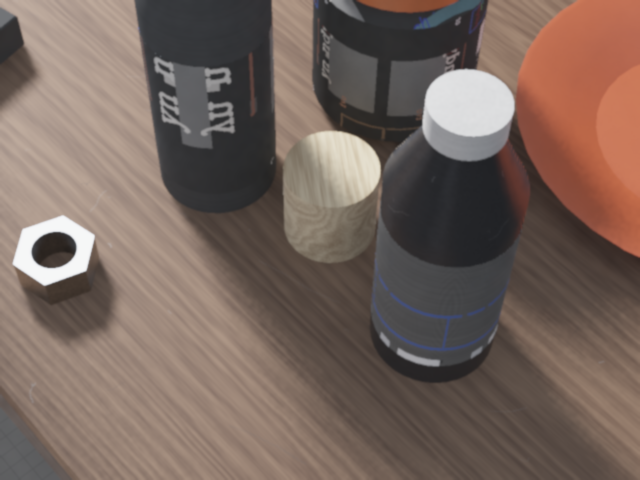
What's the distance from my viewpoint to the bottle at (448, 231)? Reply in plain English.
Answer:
431mm, roughly.
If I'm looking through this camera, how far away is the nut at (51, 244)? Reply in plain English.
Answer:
Depth: 547mm.
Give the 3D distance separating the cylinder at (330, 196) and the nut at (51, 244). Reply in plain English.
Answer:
Best guess: 130mm.
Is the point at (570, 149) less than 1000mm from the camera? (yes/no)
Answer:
Yes
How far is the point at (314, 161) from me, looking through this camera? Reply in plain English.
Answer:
Around 532mm.
